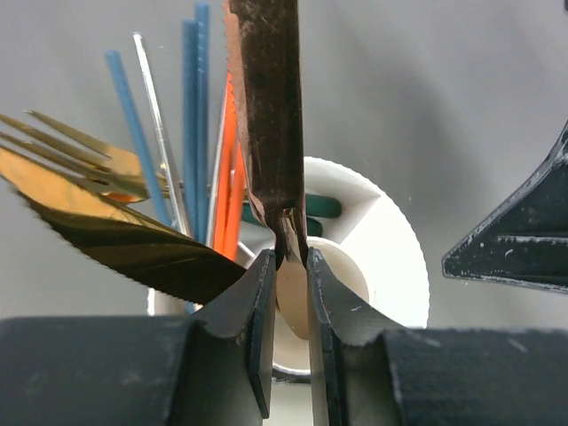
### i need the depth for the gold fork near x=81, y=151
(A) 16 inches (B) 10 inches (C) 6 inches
B

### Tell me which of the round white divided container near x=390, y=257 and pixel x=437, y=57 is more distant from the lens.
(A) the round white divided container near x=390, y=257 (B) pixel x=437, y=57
B

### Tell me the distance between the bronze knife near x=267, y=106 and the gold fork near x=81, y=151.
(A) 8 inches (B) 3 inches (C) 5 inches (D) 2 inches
A

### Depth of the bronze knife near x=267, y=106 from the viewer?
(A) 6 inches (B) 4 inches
B

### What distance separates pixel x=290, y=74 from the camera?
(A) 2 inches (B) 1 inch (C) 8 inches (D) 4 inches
D

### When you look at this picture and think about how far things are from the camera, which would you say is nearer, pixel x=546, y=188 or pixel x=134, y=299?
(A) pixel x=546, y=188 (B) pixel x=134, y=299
A

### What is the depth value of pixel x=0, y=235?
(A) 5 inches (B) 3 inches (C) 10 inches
C

